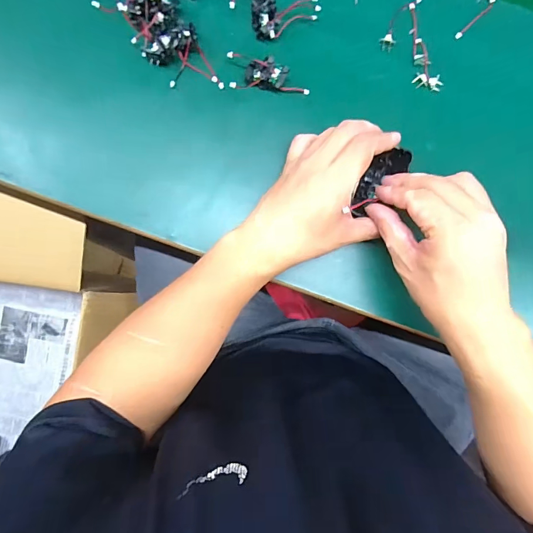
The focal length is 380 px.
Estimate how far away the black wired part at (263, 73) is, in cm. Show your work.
Edges: (228, 84), (309, 92)
Real span ≈ 7.9 cm
Span in the image = √((309 - 228)² + (92 - 84)²) = 81 px
Distance = focal length · real span / span in the image = 380 · 7.9 / 81 = 37.1 cm
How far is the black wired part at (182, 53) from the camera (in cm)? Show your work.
Edges: (184, 23), (219, 89)
Real span ≈ 7.2 cm
Span in the image = √((219 - 184)² + (89 - 23)²) = 75 px
Distance = focal length · real span / span in the image = 380 · 7.2 / 75 = 36.5 cm
